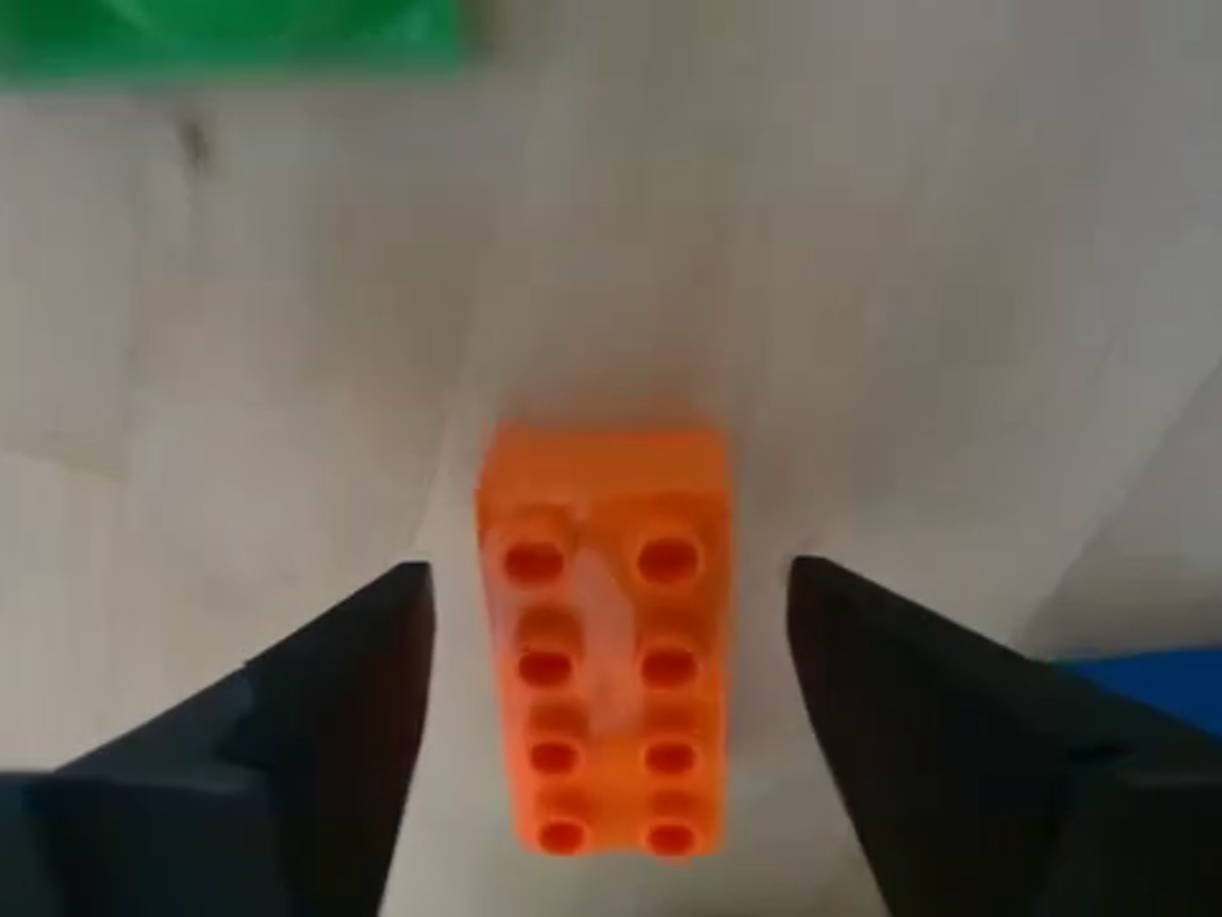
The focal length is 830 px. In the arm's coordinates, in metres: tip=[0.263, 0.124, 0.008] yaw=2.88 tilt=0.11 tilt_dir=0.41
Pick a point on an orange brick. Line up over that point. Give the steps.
Orange brick: pixel (604, 668)
Going straight down, the gripper lands at: (613, 610)
Offset right in the picture ≈ 0.000 m
Offset up in the picture ≈ -0.006 m
Picture right, in the arm's axes = (cos(yaw), sin(yaw)) = (cos(2.88), sin(2.88)) = (-0.966, 0.259)
Picture up, in the arm's axes = (-sin(yaw), cos(yaw)) = (-0.259, -0.966)
Move = offset right × picture right + offset up × picture up = 0.000 × (-0.966, 0.259) + (-0.006) × (-0.259, -0.966) = (0.002, 0.006) m
Target = tip + move = (0.263, 0.124) + (0.002, 0.006) = (0.265, 0.130) m
Length of the move = √(0.002² + 0.006²) = 0.006 m
Already lined up (within 0.02 m)? 0.006 < 0.02, so yes
